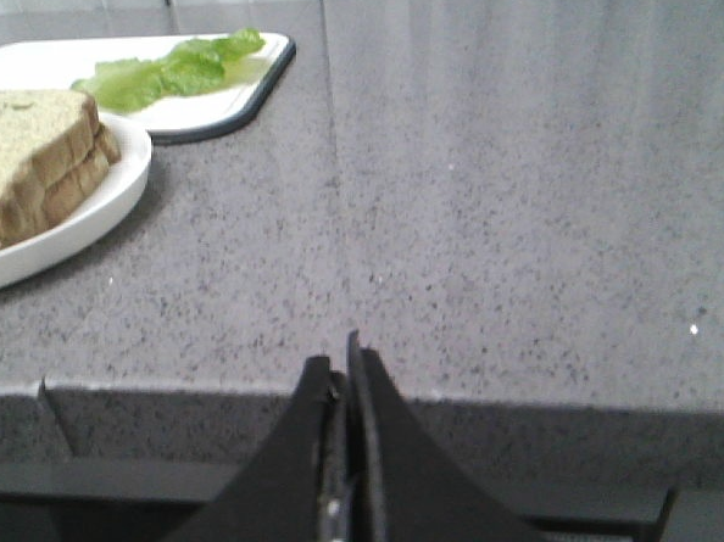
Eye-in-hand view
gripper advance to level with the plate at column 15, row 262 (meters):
0.124
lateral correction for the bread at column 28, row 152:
left
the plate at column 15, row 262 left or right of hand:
left
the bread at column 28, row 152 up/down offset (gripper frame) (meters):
up by 0.009
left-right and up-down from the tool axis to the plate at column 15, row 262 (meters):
left by 0.131 / down by 0.024
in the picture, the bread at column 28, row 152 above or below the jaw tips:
above
